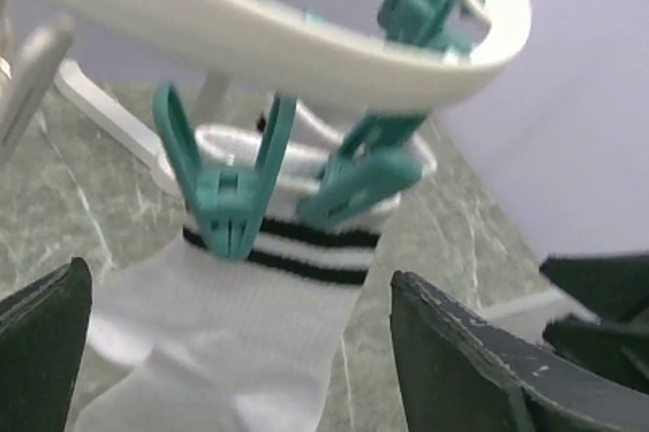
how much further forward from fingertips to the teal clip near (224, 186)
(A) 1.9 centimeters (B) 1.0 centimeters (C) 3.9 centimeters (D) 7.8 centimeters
C
